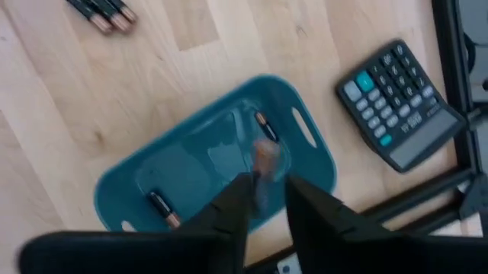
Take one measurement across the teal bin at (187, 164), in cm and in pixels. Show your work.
Actual size ≈ 20.6 cm
Opposite edges: (106, 228), (314, 124)
Size in pixels = √((314 − 106)² + (228 − 124)²) = 233 px
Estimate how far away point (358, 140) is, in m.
0.343
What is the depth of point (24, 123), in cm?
25.0
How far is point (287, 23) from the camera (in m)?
0.298
